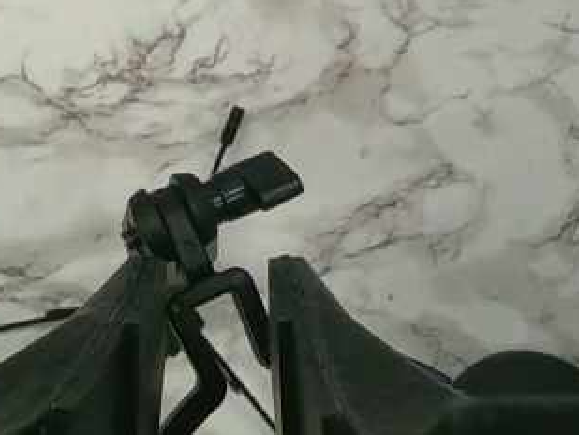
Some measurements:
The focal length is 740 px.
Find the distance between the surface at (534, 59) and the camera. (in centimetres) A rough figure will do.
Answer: 47
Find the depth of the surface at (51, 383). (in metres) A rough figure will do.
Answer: 0.08
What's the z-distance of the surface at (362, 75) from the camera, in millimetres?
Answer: 444
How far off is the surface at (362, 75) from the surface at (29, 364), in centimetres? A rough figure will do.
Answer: 38
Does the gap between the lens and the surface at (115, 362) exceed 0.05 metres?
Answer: yes
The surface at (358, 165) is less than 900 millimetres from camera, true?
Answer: yes
